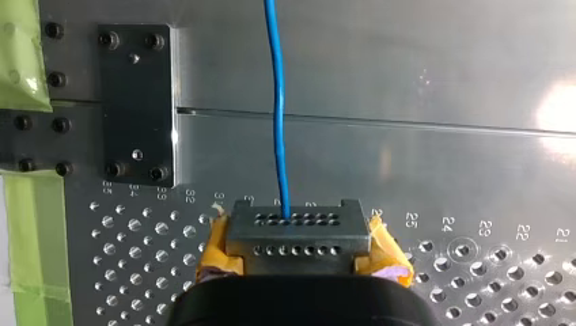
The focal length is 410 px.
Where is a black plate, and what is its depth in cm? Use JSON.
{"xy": [139, 105], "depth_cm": 25.6}
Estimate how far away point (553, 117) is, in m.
0.21
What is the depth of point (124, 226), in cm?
28.1
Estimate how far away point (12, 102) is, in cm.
27.8
